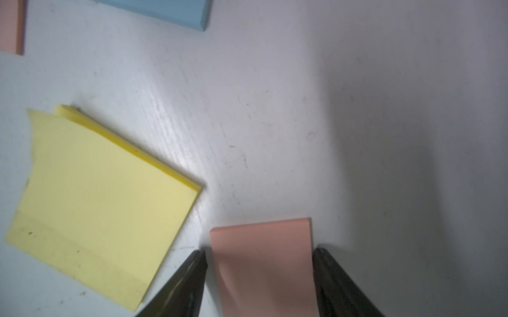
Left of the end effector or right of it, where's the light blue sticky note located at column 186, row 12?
left
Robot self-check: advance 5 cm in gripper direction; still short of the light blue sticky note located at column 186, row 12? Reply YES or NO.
NO
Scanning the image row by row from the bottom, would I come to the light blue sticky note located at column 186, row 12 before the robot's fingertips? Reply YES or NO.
NO
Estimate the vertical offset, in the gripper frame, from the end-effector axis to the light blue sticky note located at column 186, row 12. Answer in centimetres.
up 10.4 cm
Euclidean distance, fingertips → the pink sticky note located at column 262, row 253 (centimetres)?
about 2.1 cm
